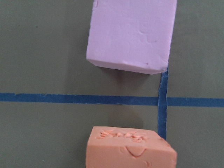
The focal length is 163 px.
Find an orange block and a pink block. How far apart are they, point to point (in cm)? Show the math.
Orange block: at (129, 149), depth ≈ 11.4 cm
Pink block: at (131, 33), depth ≈ 12.4 cm
Offset across the image ≈ 8.4 cm
Depth offset = 12.4 - 11.4 = 1.0 cm
Total distance = √(offset across the image² + depth offset²) = √(8.4² + 1.0²) = 8.5 cm
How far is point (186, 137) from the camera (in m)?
0.181
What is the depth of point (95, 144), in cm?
11.5
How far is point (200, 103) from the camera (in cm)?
18.0
